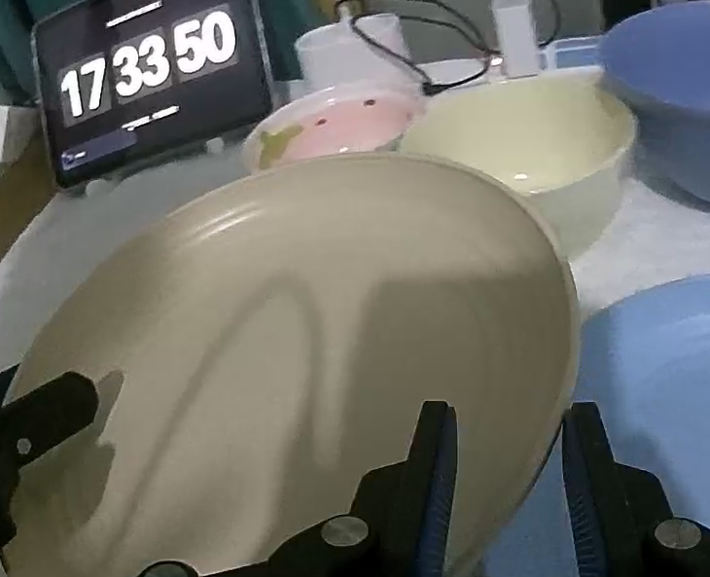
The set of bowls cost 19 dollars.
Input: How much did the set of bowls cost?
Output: The set of bowls cost 19 dollars.
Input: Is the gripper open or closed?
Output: Open at least partway
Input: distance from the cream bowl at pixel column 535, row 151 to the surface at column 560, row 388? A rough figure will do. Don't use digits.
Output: twenty-four centimetres
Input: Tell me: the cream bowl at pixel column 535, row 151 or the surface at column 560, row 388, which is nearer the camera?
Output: the surface at column 560, row 388
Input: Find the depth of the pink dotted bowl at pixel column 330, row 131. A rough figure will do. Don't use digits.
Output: forty-two centimetres
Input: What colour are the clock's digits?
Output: White
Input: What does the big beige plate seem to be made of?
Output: It seems to be made of smooth plastic or a similar glossy material.
